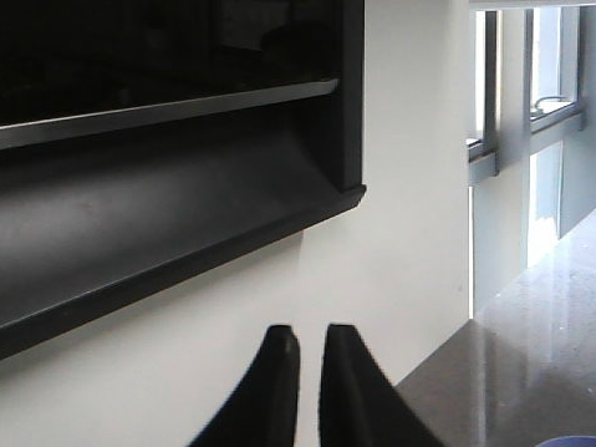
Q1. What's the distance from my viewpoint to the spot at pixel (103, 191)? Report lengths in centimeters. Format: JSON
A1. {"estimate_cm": 42.5}

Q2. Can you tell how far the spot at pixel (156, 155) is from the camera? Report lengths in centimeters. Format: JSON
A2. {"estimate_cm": 46.2}

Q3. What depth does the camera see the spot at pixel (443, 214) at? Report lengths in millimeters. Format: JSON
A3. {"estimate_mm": 905}

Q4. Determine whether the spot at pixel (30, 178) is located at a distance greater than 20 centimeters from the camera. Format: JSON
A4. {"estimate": true}

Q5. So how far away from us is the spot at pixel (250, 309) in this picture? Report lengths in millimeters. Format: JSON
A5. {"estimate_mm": 612}

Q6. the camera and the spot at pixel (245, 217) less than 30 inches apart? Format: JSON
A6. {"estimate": true}

